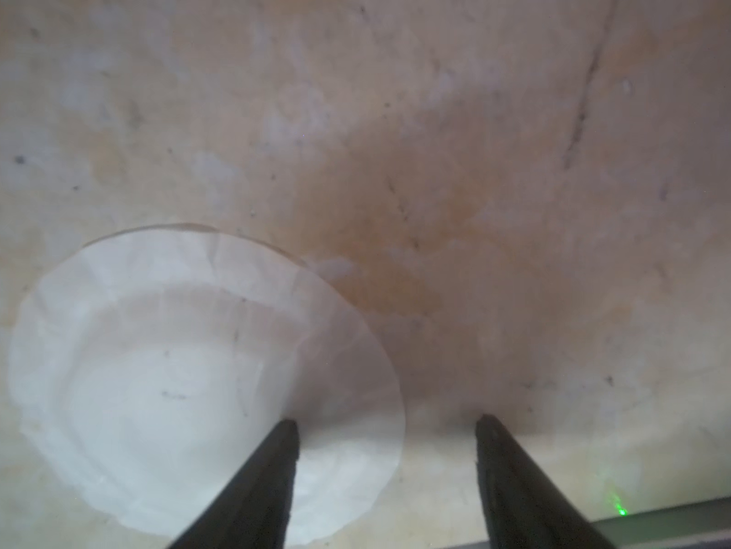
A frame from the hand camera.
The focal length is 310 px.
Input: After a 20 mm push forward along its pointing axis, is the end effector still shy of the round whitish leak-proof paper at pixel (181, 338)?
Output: No.
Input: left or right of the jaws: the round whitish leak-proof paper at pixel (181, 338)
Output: Left!
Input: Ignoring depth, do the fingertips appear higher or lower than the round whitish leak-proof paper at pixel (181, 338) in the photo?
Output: Lower.
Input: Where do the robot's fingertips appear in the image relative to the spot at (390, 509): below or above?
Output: Above.
